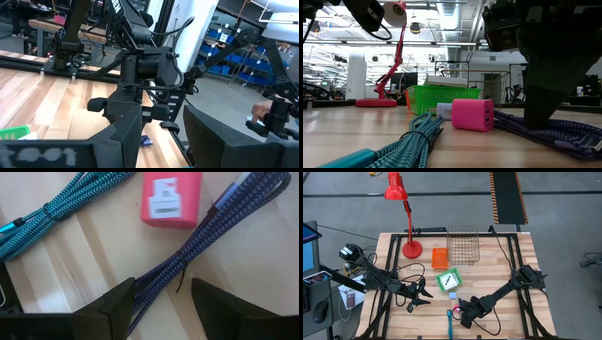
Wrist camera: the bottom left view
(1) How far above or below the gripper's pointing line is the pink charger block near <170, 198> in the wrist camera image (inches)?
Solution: About 2.2 inches up.
